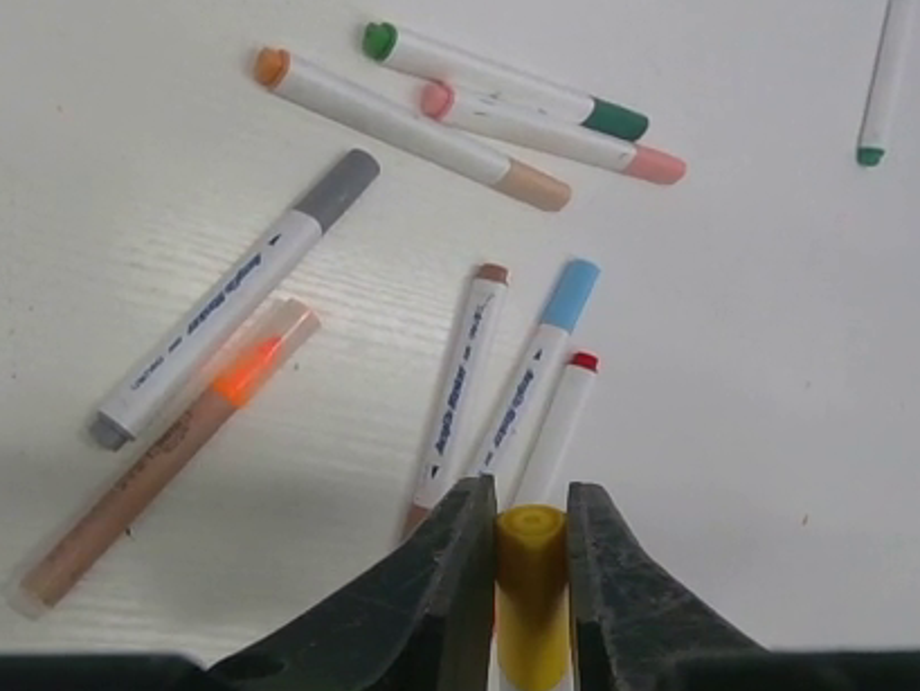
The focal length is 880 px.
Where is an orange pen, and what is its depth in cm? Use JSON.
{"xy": [286, 325], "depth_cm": 28.2}
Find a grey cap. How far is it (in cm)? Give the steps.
Position in the image: (347, 178)
Opposite edges: (311, 217), (370, 158)
Size in pixels = √((370 − 311)² + (217 − 158)²) = 83 px
True size ≈ 2.8 cm
Distance = focal length × true size ÷ size in pixels = 880 × 2.8 ÷ 83 = 29.7 cm
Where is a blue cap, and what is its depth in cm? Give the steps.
Position in the image: (576, 280)
Opposite edges: (556, 325), (587, 263)
Size in pixels = √((587 − 556)² + (325 − 263)²) = 69 px
True size ≈ 2.9 cm
Distance = focal length × true size ÷ size in pixels = 880 × 2.9 ÷ 69 = 37.0 cm
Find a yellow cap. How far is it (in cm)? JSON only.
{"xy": [531, 599], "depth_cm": 14.2}
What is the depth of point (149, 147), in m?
0.256
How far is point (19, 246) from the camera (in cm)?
23.8
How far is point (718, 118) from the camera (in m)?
0.398
